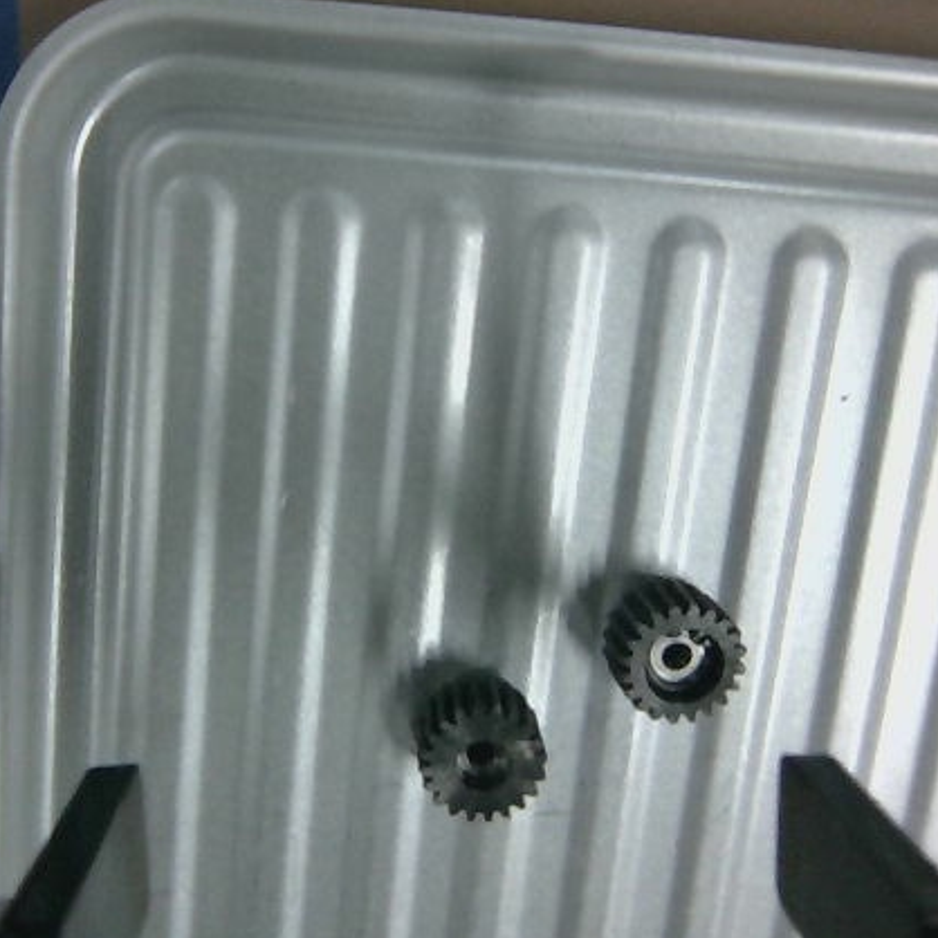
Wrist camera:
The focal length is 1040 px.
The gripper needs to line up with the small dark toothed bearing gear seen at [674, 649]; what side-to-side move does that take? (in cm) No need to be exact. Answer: right: 4
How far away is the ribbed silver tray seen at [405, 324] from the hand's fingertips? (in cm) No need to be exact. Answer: 7
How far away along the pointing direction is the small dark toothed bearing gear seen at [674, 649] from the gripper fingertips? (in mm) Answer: 17
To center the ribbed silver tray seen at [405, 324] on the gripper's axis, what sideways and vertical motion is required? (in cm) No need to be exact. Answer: left: 1, up: 7
